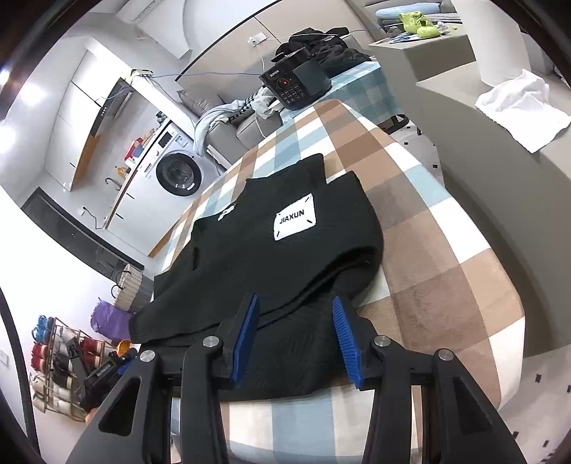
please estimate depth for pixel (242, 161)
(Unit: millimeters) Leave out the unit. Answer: 596
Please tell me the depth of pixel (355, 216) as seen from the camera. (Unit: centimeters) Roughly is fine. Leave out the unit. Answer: 20
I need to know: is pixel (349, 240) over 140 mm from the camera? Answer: Yes
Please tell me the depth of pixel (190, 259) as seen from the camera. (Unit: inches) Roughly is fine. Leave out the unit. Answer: 16
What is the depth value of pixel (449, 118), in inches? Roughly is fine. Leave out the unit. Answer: 7
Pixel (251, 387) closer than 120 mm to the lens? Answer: No
